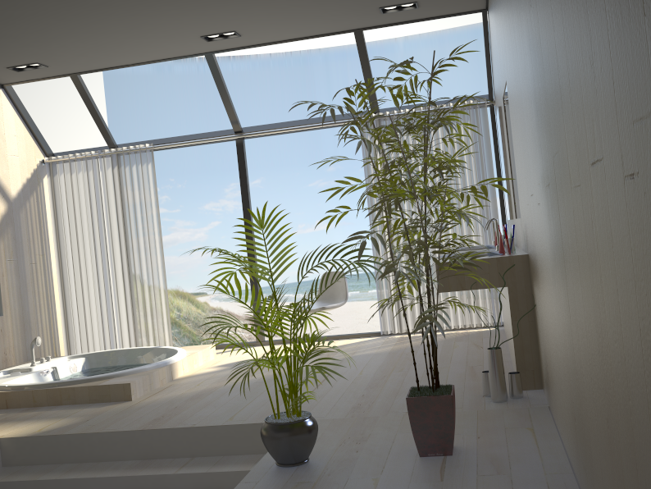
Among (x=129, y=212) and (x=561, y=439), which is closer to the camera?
(x=561, y=439)

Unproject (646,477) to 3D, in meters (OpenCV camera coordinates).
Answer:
(0.60, 0.44, 1.36)

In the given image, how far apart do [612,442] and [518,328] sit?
2287mm

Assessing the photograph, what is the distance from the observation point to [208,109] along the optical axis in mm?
17116

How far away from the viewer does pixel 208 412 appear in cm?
449

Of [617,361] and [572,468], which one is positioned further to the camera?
[572,468]

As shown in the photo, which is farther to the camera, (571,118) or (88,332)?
(88,332)

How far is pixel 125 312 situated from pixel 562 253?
580 cm

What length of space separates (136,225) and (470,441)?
192 inches

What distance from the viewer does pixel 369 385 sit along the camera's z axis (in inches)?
188

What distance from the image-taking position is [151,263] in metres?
7.26

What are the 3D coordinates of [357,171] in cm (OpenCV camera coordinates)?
(76, -175, 1729)

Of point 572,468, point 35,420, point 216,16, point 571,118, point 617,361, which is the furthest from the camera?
point 216,16

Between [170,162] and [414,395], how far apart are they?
47.4ft

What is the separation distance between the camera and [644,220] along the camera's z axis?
114 centimetres

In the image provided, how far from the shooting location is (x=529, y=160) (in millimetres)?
3327

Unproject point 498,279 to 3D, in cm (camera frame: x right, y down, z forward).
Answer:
(100, 20, 415)

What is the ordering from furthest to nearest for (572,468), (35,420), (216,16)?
(216,16) > (35,420) > (572,468)

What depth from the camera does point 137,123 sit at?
16.5 m

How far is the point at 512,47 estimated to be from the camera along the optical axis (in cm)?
360

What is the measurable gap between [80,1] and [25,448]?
9.55ft

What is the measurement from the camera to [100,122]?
721cm

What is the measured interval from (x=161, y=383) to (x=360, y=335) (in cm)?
212
